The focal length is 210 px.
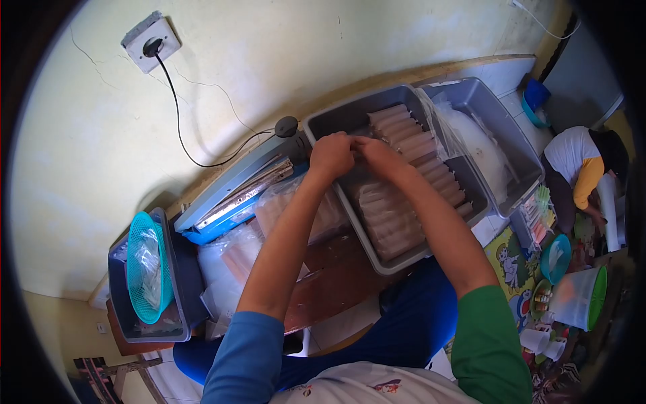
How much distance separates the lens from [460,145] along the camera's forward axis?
374 millimetres

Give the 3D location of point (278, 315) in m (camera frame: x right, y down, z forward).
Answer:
(-0.072, 0.160, 0.278)

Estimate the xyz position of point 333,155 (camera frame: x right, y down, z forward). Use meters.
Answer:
(0.013, -0.098, 0.362)

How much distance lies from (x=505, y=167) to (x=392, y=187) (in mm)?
436

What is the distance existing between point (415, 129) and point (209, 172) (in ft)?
1.907

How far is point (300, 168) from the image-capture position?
1.514 feet

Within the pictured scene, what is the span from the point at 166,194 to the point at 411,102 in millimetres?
748

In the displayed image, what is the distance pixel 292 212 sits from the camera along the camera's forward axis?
1.073ft

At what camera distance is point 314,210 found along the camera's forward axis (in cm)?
35.1

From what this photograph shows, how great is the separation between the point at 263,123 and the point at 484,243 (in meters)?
0.960

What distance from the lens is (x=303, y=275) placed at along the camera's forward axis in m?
0.470

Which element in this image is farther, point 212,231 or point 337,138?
point 212,231

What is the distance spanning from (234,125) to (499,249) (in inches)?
43.72

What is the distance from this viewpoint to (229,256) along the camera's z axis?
50.4 cm

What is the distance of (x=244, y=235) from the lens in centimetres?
52.0

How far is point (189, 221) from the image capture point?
44.1cm

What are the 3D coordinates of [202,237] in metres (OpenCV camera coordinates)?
(-0.343, 0.077, 0.496)

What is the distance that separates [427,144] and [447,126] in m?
0.069

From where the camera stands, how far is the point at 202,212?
0.446 m
